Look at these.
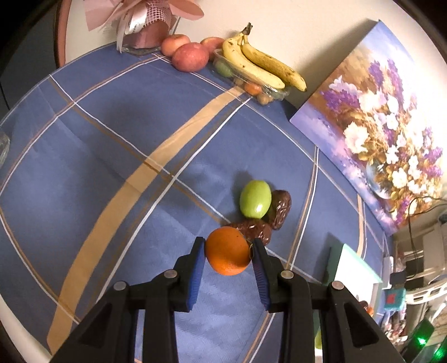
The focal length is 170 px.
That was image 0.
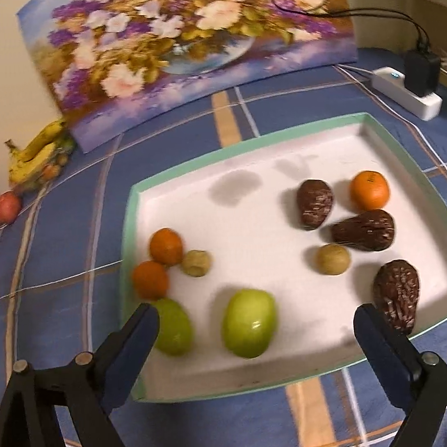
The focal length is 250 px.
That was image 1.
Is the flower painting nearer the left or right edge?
left
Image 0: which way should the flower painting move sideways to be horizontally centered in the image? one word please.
left
